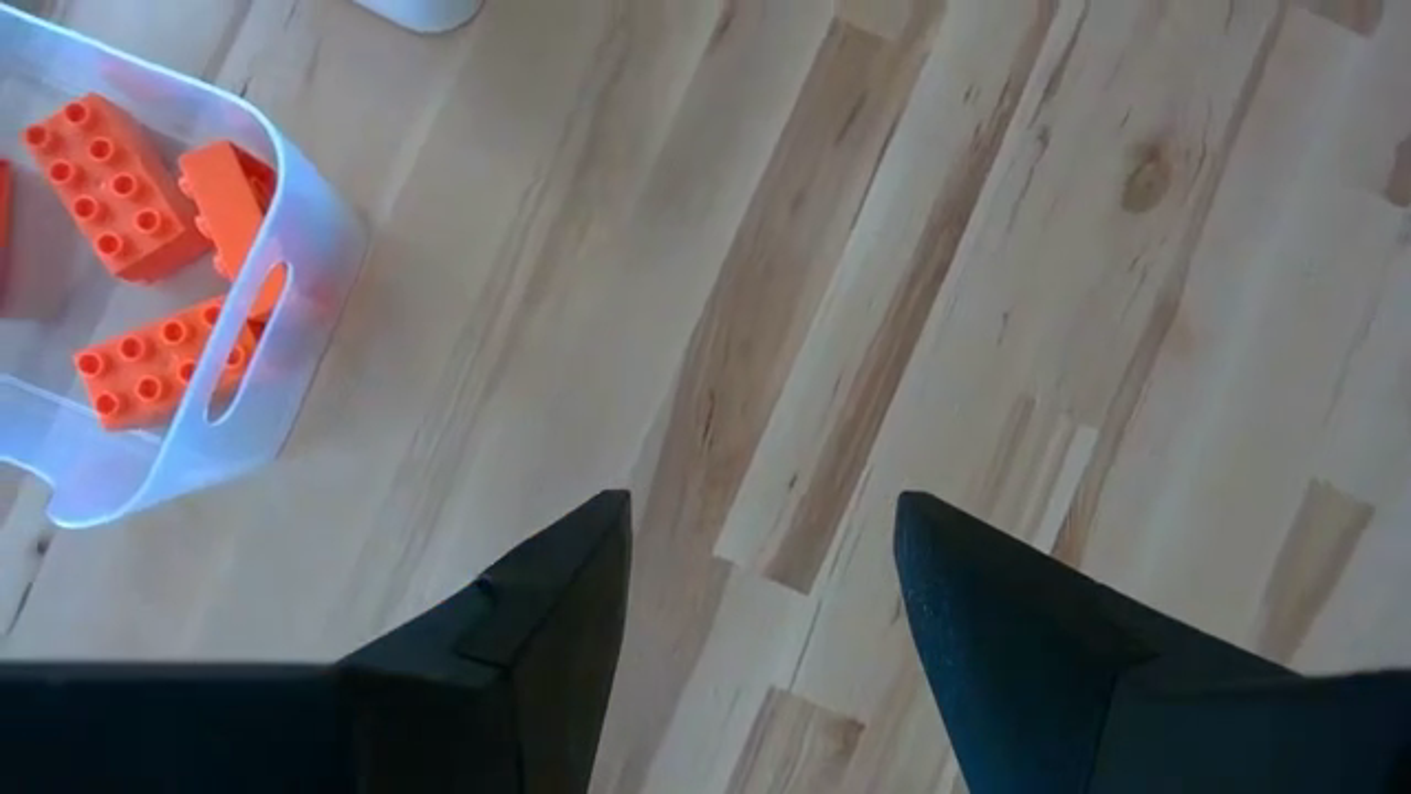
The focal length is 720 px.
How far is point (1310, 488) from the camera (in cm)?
30.0
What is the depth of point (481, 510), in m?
0.28
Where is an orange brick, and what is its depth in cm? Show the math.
Pixel: (91, 146)
Opposite edges: (73, 218), (159, 161)
Size in the image = √((159 − 73)² + (218 − 161)²) = 103 px
Real size ≈ 3.6 cm
Distance from the camera = focal length × real size ÷ size in the image = 720 × 3.6 ÷ 103 = 25.2 cm
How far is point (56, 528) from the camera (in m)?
0.28
